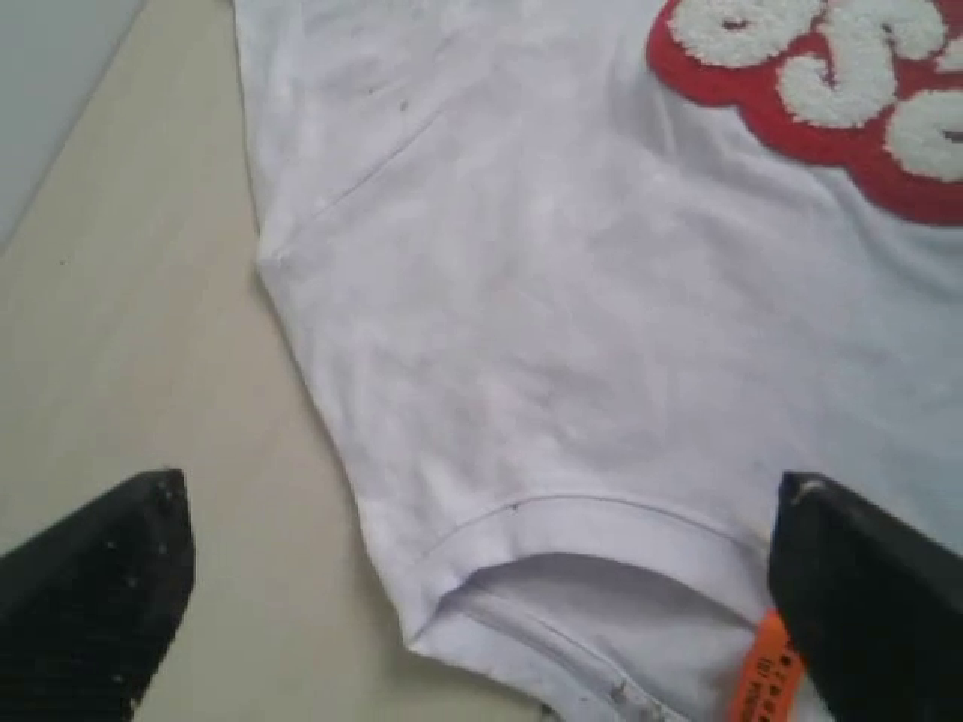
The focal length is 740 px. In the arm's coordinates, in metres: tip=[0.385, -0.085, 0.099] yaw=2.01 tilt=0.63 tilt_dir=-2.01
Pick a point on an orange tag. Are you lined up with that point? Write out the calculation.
Orange tag: at (771, 677)
Where the gripper would land if lowered straight down: (651, 471)
Error right in the image ≈ 0.033 m
Error up in the image ≈ -0.050 m
Image right, in the arm's axes = (cos(yaw), sin(yaw)) = (cos(2.01), sin(2.01)) = (-0.425, 0.905)
Image up, in the arm's axes = (-sin(yaw), cos(yaw)) = (-0.905, -0.425)
Move = error right × image right + error up × image up = 0.033 × (-0.425, 0.905) + (-0.050) × (-0.905, -0.425) = (0.031, 0.051) m
New position = tip + move = (0.385, -0.085) + (0.031, 0.051) = (0.416, -0.034) m
Length of the move = √(0.031² + 0.051²) = 0.060 m
Lined up (within 0.02 m)? 0.060 ≥ 0.02, so no
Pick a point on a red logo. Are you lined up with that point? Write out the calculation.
Red logo: at (850, 83)
Where the gripper would land if lowered straight down: (651, 471)
Error right in the image ≈ 0.060 m
Error up in the image ≈ 0.116 m
Image right, in the arm's axes = (cos(yaw), sin(yaw)) = (cos(2.01), sin(2.01)) = (-0.425, 0.905)
Image up, in the arm's axes = (-sin(yaw), cos(yaw)) = (-0.905, -0.425)
Move = error right × image right + error up × image up = 0.060 × (-0.425, 0.905) + 0.116 × (-0.905, -0.425) = (-0.130, 0.005) m
New position = tip + move = (0.385, -0.085) + (-0.130, 0.005) = (0.255, -0.080) m
Length of the move = √((-0.130)² + 0.005²) = 0.130 m
Lined up (within 0.02 m)? 0.130 ≥ 0.02, so no
